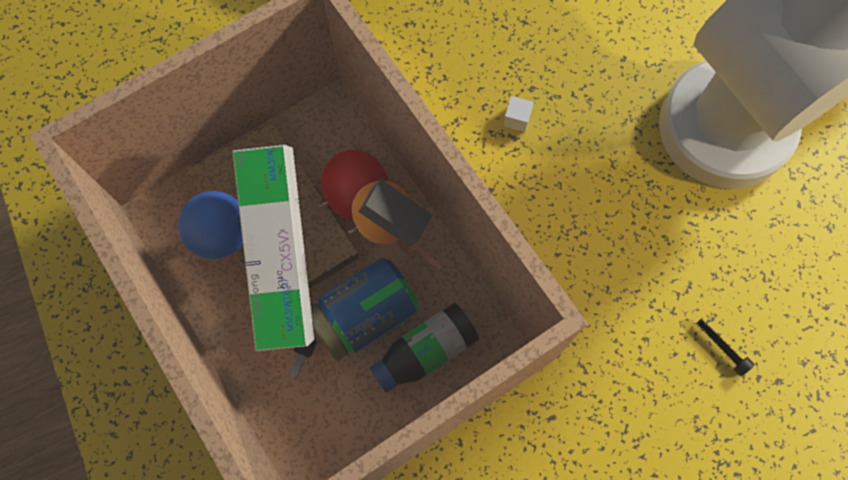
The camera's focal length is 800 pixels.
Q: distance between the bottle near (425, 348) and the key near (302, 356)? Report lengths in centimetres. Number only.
13
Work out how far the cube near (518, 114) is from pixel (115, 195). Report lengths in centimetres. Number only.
43
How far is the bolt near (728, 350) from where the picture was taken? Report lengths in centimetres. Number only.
79
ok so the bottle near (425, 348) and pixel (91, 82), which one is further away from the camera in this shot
pixel (91, 82)
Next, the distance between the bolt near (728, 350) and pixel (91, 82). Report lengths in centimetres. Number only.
74
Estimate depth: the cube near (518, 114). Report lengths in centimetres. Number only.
86
